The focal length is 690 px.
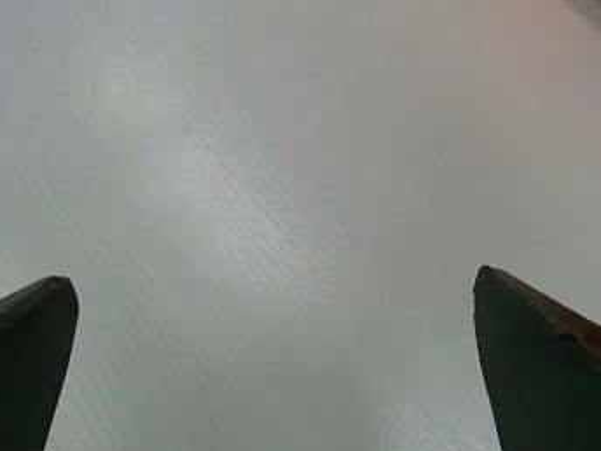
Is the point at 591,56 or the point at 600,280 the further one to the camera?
the point at 591,56

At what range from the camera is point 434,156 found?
345 mm

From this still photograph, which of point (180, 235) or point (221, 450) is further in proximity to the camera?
point (180, 235)

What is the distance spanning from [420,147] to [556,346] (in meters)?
0.252

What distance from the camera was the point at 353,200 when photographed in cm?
34.0

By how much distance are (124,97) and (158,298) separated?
0.109 metres

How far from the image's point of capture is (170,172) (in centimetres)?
34.9

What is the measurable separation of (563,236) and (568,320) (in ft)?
0.768

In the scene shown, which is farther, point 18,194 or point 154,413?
point 18,194

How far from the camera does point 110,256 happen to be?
1.108 feet

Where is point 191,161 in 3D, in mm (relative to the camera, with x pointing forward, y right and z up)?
(350, -55, 33)

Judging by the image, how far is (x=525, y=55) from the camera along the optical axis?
1.174 ft

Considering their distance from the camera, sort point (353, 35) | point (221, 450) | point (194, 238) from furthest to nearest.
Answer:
point (353, 35), point (194, 238), point (221, 450)

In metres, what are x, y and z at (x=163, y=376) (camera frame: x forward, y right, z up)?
(0.321, -0.063, -0.069)

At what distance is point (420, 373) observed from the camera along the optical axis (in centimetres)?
31.7

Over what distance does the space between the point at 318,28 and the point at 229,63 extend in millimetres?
51

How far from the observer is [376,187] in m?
0.342

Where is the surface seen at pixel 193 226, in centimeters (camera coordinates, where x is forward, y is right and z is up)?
(34.0, -5.3, 0.0)

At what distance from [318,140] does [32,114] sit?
0.152m

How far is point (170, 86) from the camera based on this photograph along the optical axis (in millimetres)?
362

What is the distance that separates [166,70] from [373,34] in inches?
4.39

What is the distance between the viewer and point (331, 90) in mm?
357

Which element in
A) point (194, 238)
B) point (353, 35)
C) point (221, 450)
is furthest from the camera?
point (353, 35)
